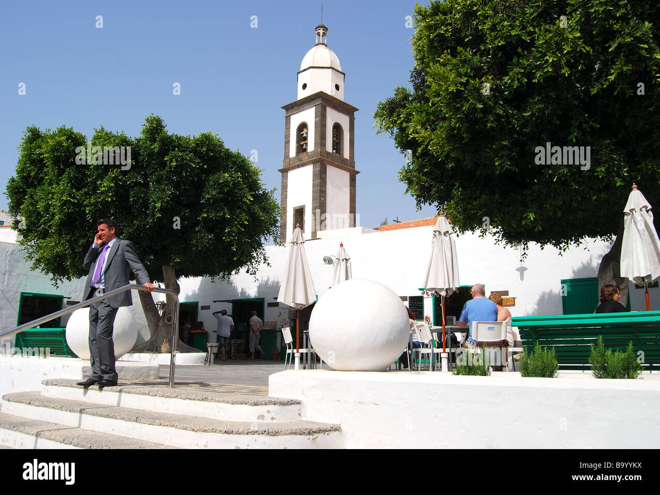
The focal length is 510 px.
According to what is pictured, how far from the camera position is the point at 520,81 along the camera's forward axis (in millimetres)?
8081

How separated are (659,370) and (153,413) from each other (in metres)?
5.66

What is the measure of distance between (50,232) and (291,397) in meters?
12.6

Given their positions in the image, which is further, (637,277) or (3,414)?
(637,277)

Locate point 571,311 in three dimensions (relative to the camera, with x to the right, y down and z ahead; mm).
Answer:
(5847, 1554, 12211)

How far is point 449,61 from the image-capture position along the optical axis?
8874 mm

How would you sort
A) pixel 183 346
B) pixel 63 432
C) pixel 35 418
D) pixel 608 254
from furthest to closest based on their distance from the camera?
1. pixel 183 346
2. pixel 608 254
3. pixel 35 418
4. pixel 63 432

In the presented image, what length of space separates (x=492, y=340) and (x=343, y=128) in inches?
1138

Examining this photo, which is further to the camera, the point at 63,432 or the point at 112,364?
the point at 112,364

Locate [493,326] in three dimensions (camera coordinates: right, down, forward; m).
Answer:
(1.97, 0.95, 6.06)

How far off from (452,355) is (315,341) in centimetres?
629

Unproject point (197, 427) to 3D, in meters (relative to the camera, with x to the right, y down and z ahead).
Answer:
(-1.04, 1.41, 3.95)

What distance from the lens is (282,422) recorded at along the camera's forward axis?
431 centimetres

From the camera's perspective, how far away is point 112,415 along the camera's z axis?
14.8 ft

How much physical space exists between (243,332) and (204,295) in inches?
96.7

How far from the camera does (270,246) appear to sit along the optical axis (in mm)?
18790

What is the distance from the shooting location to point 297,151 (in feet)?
108

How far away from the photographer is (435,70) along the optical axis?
8.63 metres

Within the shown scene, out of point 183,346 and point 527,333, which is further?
point 183,346

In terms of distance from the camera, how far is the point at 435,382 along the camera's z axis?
160 inches

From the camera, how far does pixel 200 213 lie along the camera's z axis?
1462 centimetres

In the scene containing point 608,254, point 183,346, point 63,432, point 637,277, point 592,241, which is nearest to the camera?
point 63,432

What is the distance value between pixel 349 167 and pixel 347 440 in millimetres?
29528
